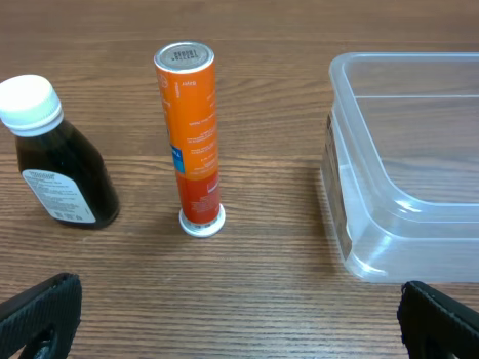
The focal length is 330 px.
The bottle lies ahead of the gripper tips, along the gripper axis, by 10.9 cm.
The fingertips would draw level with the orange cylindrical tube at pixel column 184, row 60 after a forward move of 8.6 cm.
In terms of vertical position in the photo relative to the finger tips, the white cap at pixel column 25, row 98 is further up.
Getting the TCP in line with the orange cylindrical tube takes 2.4 cm to the left and 5.3 cm up.
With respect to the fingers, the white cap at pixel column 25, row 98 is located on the left.
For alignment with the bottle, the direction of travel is left.
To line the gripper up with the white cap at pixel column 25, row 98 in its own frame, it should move 10.9 cm to the left and 3.3 cm up.
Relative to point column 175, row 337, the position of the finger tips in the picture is higher.
